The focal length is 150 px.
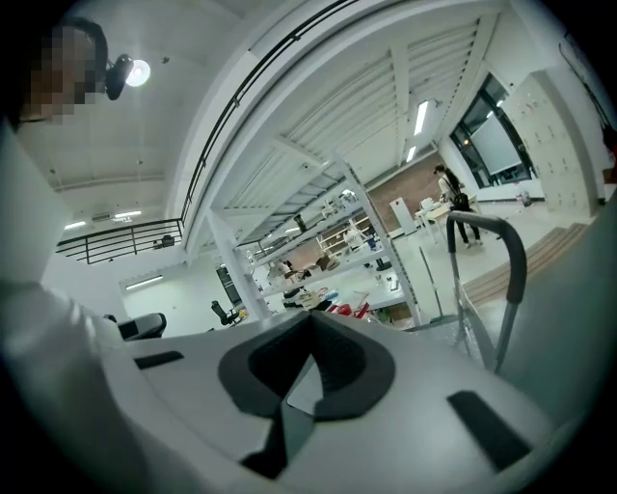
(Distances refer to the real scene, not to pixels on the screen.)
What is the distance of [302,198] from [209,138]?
237.2 cm

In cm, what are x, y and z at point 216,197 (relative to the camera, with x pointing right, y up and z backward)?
(-144.3, 69.5, -195.2)

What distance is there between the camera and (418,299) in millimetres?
1675

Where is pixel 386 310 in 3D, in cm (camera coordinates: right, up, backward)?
(84.3, -75.6, -144.2)

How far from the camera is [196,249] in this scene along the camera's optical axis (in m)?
3.378

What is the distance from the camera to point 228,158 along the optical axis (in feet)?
5.159

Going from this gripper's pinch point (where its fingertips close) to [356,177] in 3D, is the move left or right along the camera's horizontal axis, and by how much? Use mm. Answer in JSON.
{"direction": "right", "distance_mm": 524}

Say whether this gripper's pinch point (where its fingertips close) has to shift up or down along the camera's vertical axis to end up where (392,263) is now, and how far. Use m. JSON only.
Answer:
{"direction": "down", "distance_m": 0.110}

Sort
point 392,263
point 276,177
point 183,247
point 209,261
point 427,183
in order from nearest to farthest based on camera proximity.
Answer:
point 392,263 → point 276,177 → point 183,247 → point 427,183 → point 209,261

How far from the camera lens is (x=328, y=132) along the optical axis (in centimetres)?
210.2

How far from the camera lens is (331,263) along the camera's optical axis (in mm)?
1329

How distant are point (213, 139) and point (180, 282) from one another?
4776 millimetres

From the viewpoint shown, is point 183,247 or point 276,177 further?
point 183,247

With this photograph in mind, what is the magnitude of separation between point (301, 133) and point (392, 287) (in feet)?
7.788

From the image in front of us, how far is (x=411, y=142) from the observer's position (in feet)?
10.497

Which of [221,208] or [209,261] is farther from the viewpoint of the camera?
[209,261]

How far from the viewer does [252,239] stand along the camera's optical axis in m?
2.292

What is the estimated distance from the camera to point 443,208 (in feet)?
7.497

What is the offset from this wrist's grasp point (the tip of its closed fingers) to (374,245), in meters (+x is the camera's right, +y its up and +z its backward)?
(0.616, 0.026, -1.219)

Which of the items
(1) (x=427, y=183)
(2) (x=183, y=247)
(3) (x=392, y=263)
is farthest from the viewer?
(1) (x=427, y=183)

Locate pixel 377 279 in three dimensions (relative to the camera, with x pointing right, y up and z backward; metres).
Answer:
(0.717, -0.394, -1.464)

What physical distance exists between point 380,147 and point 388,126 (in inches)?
30.27

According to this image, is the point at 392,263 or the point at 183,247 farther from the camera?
the point at 183,247

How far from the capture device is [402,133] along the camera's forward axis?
2701 mm

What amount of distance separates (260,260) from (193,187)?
9.710ft

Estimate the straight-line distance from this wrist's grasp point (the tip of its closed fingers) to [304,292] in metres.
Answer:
2.241

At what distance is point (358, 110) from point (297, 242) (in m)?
2.302
